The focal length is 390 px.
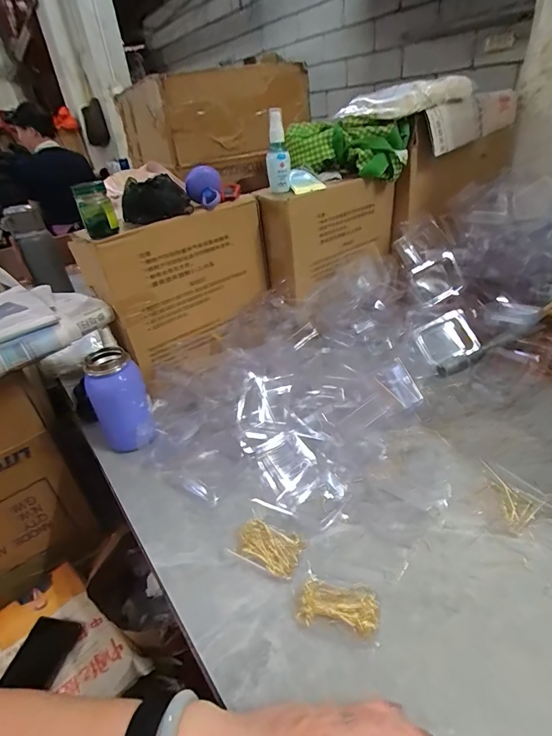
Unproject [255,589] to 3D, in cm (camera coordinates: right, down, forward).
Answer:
(-2.1, 21.9, 38.9)

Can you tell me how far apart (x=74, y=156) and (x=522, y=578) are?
9.460 feet

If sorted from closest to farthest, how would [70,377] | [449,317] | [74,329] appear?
[74,329]
[449,317]
[70,377]

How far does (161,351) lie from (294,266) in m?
0.276

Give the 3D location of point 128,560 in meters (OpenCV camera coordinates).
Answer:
(-0.274, 0.358, 0.731)

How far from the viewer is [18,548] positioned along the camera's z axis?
0.711 meters

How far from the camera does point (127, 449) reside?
0.571 meters

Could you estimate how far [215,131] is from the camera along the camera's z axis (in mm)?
805

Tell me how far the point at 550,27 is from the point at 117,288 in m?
0.969

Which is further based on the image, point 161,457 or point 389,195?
point 389,195

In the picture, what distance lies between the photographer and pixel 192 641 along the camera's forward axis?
356 mm

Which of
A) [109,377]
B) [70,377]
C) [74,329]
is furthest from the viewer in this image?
[70,377]

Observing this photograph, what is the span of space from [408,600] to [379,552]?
5.0 cm

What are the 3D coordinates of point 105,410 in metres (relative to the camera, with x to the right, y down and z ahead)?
(-0.234, 0.059, 0.540)

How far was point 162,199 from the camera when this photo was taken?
1.900 feet

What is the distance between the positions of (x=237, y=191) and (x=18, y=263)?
2.074 feet

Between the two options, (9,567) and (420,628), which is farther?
(9,567)

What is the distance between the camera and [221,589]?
0.395m

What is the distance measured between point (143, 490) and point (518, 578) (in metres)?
0.430

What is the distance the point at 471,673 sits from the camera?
317mm

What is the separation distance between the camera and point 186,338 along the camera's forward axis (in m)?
0.678

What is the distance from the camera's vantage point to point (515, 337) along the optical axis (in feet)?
2.157

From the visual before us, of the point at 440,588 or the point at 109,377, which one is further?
the point at 109,377
